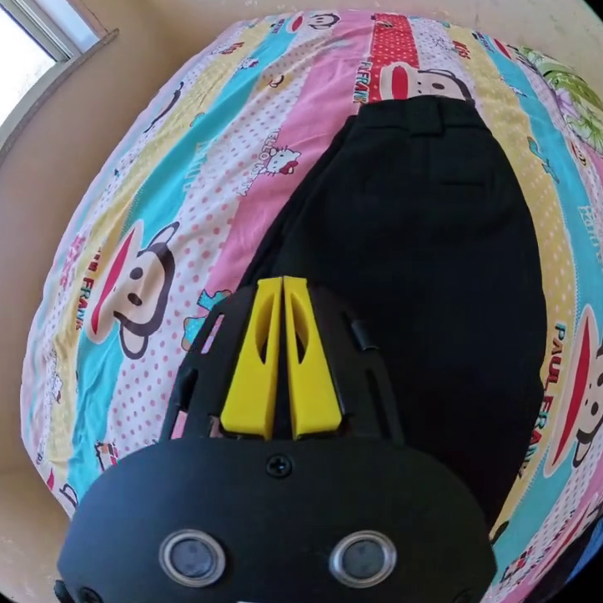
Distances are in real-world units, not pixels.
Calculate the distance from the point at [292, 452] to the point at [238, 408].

22 millimetres

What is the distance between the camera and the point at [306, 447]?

51 millimetres

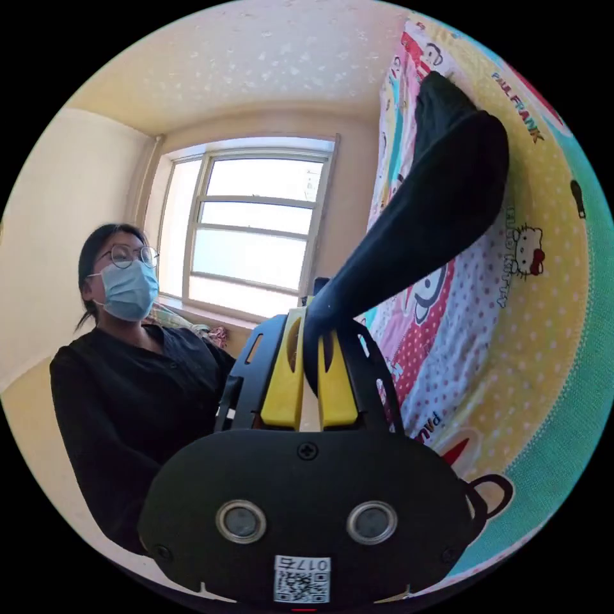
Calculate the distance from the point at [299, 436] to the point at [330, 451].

11 millimetres

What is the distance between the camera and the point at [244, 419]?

58 millimetres

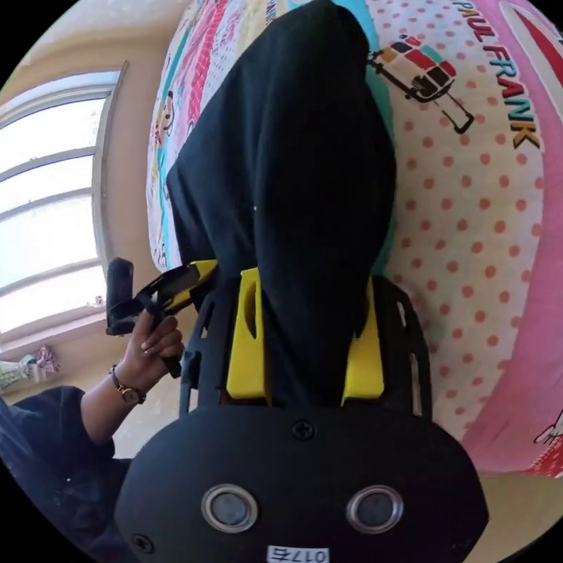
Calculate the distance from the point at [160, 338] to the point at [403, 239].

285 millimetres

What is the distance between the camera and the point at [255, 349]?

74 millimetres

